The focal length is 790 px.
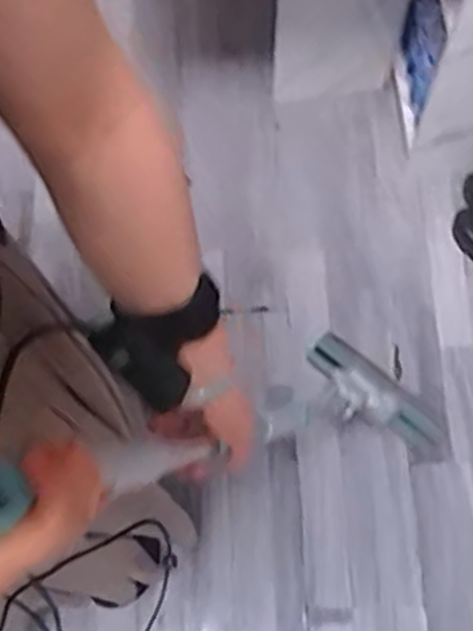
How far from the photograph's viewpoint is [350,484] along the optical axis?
1350mm

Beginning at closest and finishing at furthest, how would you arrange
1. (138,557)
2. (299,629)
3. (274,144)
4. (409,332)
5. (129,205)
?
1. (129,205)
2. (138,557)
3. (299,629)
4. (409,332)
5. (274,144)

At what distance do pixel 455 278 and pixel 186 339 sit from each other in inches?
41.30

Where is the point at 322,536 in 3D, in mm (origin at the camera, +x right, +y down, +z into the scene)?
(144, 371, 1321)

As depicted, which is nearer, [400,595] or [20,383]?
[20,383]

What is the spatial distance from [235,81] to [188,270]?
1.238 metres

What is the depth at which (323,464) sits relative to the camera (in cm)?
136.3

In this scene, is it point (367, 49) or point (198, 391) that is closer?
point (198, 391)

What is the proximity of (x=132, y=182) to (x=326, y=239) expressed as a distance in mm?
1121

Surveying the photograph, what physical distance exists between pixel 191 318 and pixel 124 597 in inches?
26.60

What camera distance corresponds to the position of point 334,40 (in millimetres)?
1678

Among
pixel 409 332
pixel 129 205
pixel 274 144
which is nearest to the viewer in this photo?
pixel 129 205

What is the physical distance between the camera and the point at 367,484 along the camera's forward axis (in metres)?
1.351

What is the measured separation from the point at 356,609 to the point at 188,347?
2.920 ft

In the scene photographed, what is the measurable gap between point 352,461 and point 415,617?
0.269m

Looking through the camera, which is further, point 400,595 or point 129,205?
point 400,595

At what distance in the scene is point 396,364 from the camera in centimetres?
142.8

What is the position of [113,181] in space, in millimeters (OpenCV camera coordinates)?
(-66, -72, 430)

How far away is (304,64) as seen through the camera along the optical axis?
167.2 centimetres

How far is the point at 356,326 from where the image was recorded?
4.776 ft

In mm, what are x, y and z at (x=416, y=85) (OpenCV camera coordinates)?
(341, -434, 1508)

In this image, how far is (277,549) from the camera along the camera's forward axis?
131.5 centimetres

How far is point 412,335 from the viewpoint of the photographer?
144.8 centimetres
